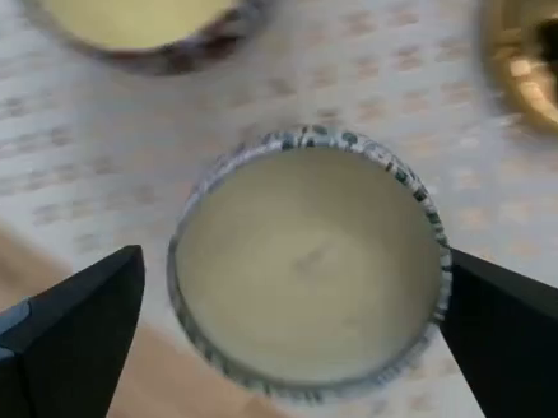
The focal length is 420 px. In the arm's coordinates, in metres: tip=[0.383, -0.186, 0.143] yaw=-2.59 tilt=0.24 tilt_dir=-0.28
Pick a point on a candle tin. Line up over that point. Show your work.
Candle tin: at (303, 273)
Where the gripper would land: (293, 270)
Gap right in the image ≈ 0.003 m
Gap up in the image ≈ 0.006 m
Image right, in the arm's axes = (cos(yaw), sin(yaw)) = (cos(-2.59), sin(-2.59)) = (-0.852, -0.524)
Image up, in the arm's axes = (-sin(yaw), cos(yaw)) = (0.524, -0.852)
Move = gap right × image right + gap up × image up = 0.003 × (-0.852, -0.524) + 0.006 × (0.524, -0.852) = (0.001, -0.007) m
Goal = tip + move = (0.383, -0.186) + (0.001, -0.007) = (0.384, -0.193) m
Distance to move = √(0.001² + (-0.007)²) = 0.007 m
Lined up already (within 0.02 m)? 0.007 < 0.02, so yes
